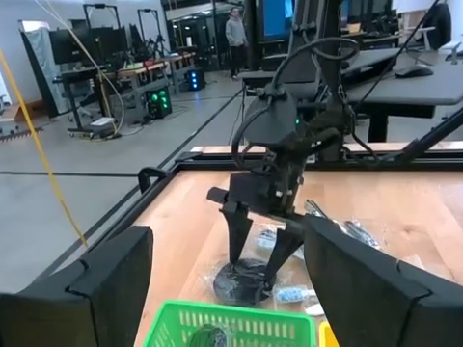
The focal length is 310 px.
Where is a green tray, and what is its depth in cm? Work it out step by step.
Location: (274, 328)
Edge pixels: (152, 323), (313, 323)
Size in the image = 313 - 152 = 161 px
True size ≈ 15.2 cm
Depth = focal length * true size / size in the image = 310 * 15.2 / 161 = 29.3 cm
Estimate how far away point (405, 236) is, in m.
0.456
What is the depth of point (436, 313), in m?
0.053
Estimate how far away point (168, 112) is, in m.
5.241
